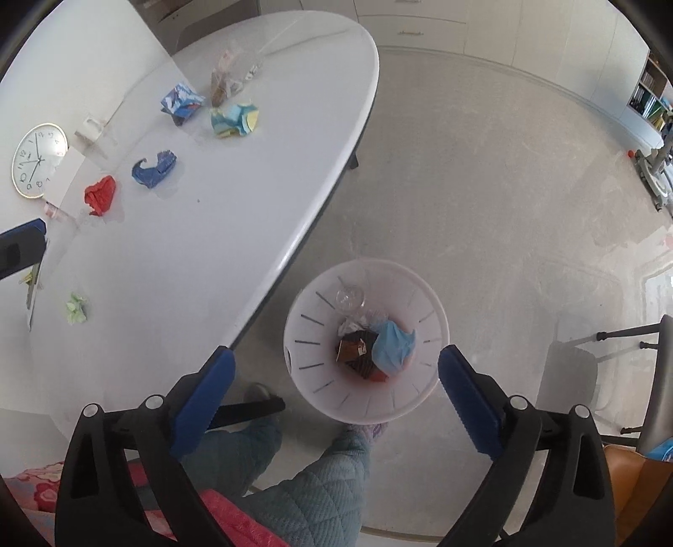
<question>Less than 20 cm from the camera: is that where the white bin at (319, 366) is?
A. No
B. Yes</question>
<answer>A</answer>
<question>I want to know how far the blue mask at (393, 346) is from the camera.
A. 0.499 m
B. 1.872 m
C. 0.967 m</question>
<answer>A</answer>
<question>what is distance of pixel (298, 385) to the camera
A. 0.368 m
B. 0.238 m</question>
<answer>A</answer>
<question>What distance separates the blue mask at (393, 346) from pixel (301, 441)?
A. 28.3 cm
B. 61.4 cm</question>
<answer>B</answer>
